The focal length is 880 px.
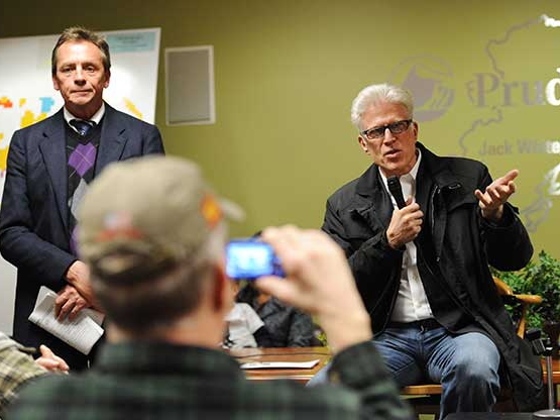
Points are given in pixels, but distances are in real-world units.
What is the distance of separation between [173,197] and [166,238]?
47mm

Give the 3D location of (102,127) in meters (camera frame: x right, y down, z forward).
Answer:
(-0.63, -0.29, 3.15)

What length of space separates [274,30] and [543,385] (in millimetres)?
3090

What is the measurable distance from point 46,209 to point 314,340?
236 centimetres

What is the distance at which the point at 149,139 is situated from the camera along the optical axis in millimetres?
3171

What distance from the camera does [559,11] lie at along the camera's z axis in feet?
17.2

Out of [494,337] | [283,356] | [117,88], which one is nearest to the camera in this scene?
[494,337]

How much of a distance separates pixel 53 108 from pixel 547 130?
2.85 m

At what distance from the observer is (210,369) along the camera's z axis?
39.9 inches

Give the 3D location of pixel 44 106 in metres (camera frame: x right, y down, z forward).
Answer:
(-1.33, -0.59, 5.02)

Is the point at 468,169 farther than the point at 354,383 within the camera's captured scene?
Yes

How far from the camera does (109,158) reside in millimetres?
3063

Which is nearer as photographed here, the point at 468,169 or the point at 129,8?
the point at 468,169

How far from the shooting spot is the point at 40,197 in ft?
10.2

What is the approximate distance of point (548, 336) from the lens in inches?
152

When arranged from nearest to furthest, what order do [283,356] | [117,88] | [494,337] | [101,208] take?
[101,208]
[494,337]
[283,356]
[117,88]

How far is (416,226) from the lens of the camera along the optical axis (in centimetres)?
303

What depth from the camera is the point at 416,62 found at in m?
5.38

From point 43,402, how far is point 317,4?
4762 millimetres

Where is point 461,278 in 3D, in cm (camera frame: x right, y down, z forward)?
(65, 25, 319)

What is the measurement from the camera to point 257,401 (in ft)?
3.30

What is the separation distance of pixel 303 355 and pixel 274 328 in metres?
1.01

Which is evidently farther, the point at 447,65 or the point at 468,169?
the point at 447,65
